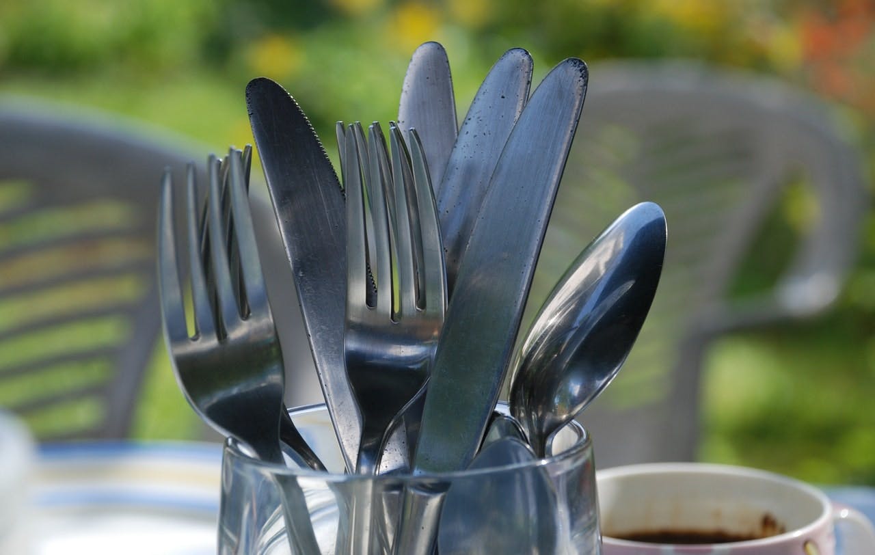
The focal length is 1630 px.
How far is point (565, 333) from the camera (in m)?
0.402
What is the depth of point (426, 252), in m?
0.390
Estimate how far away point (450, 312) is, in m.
0.385
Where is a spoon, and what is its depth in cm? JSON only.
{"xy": [589, 323], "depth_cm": 40.1}
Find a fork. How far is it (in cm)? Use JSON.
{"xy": [377, 294], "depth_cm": 39.3}
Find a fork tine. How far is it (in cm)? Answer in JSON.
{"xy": [402, 222], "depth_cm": 38.9}
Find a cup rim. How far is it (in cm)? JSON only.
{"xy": [424, 476], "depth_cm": 36.0}
